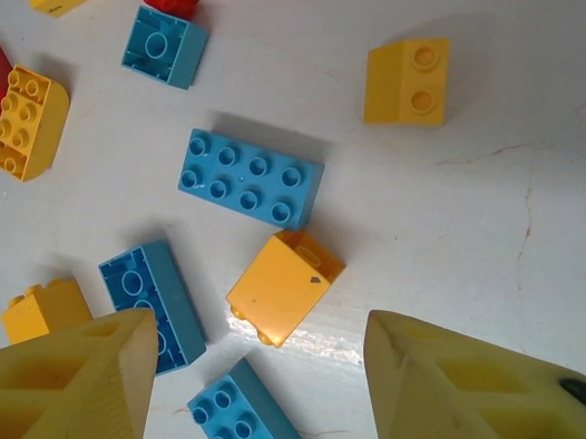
From the fingertips, how far forward (along the gripper axis) is the yellow lego at (293,272), in meters? A rough figure will do.
Answer:
0.08
The yellow lego at (293,272) is on the left or the right of the end effector?
Answer:
right
